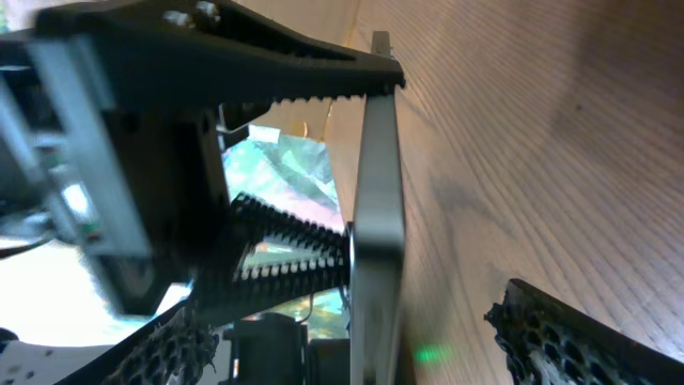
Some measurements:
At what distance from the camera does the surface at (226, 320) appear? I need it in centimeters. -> 12.4 centimeters
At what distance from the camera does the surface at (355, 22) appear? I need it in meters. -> 0.669 meters
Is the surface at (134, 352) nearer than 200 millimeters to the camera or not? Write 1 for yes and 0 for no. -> 1
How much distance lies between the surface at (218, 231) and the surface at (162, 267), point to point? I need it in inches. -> 1.1 inches
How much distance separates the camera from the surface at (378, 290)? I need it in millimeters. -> 61 millimeters
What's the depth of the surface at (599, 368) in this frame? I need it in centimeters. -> 6.1 centimeters
